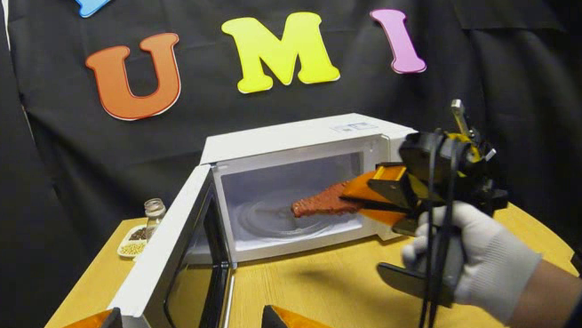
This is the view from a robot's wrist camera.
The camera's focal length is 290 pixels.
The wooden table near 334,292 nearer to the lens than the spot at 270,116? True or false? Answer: True.
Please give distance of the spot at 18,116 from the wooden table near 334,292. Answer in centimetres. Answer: 99cm.
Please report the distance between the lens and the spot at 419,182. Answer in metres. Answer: 0.27m.
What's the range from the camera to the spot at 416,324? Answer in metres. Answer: 0.33m.
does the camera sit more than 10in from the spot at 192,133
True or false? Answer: True.
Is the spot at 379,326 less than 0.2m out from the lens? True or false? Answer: False.
